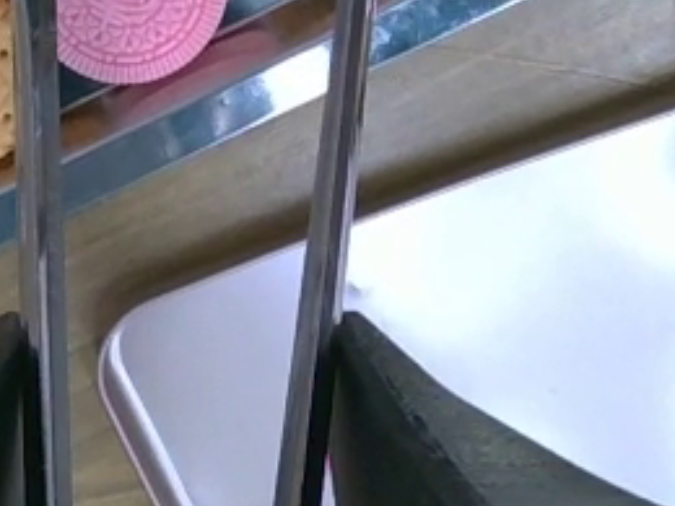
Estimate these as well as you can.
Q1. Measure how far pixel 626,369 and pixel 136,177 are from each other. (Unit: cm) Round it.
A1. Roughly 13 centimeters.

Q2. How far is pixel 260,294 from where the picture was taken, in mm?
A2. Around 252 millimeters.

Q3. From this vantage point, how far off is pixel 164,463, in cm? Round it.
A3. Looks like 27 centimeters.

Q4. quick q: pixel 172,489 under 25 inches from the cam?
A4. Yes.

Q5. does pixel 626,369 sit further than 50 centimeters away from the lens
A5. No.

